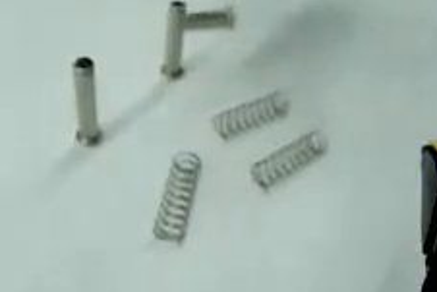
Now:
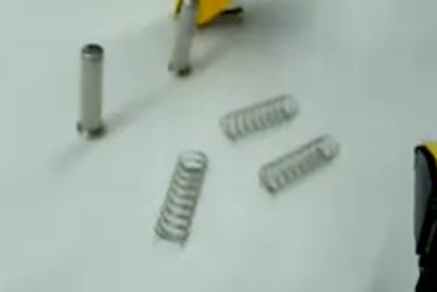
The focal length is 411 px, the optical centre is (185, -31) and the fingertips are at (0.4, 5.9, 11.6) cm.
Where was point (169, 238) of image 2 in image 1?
[166, 238]
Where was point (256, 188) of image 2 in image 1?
[249, 184]
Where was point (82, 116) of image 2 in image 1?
[79, 126]
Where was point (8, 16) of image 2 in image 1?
[2, 30]
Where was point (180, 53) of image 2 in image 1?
[172, 55]
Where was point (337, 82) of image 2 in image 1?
[330, 75]
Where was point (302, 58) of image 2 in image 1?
[294, 54]
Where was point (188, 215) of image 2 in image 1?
[184, 215]
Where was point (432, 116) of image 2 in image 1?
[425, 105]
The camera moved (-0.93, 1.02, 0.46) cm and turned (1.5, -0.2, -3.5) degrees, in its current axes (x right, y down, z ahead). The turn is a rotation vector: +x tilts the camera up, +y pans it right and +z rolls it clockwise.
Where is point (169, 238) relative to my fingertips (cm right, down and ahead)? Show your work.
Same point in image 1: (166, 238)
Lens distortion: too large to triangulate
Depth ≈ 16.1 cm
Right of the camera ≈ -0.7 cm
Down from the camera ≈ 12.5 cm
Offset = (right, down, depth) - fingertips = (-0.7, 12.5, 16.1) - (0.4, 5.9, 11.6) = (-1.1, 6.6, 4.5) cm
Would closing now pinch that exact spot? no
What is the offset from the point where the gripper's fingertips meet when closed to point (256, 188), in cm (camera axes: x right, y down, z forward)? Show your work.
Same point in image 1: (249, 184)
Lens distortion: too large to triangulate
Depth ≈ 19.7 cm
Right of the camera ≈ 3.8 cm
Down from the camera ≈ 11.8 cm
Offset = (right, down, depth) - fingertips = (3.8, 11.8, 19.7) - (0.4, 5.9, 11.6) = (3.4, 5.9, 8.1) cm
Would closing now pinch that exact spot? no
